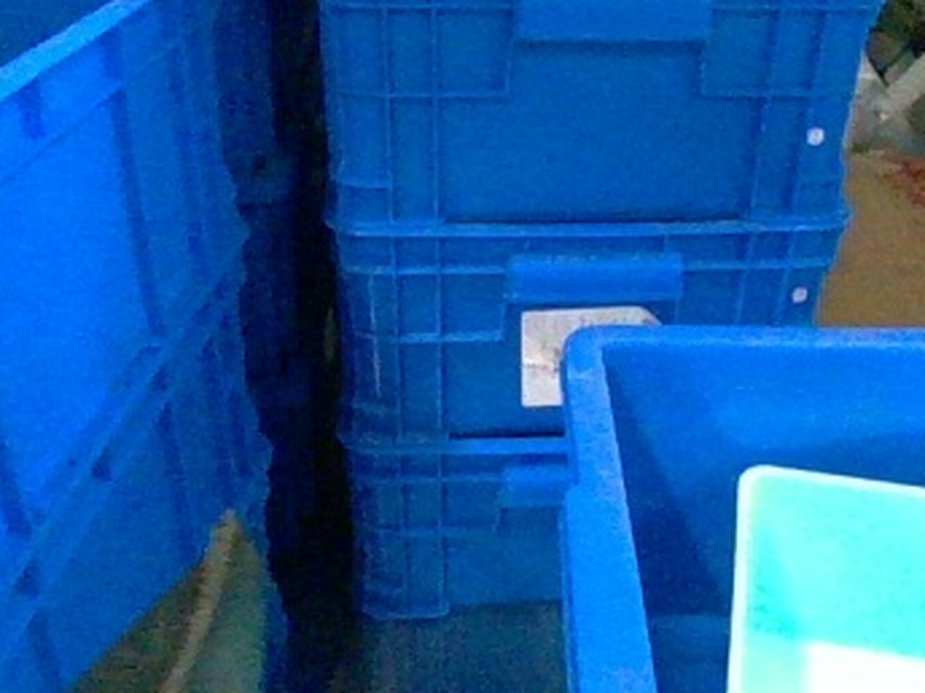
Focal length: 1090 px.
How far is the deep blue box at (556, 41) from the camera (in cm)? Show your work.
Real size ≈ 30.1 cm
Endpoints: (324, 31), (859, 56)
Size in the image = √((859 − 324)² + (56 − 31)²) = 536 px
Distance from the camera = focal length × real size ÷ size in the image = 1090 × 30.1 ÷ 536 = 61.2 cm
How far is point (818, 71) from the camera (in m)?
0.622
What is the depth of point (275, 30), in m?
0.666
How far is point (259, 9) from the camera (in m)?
0.630
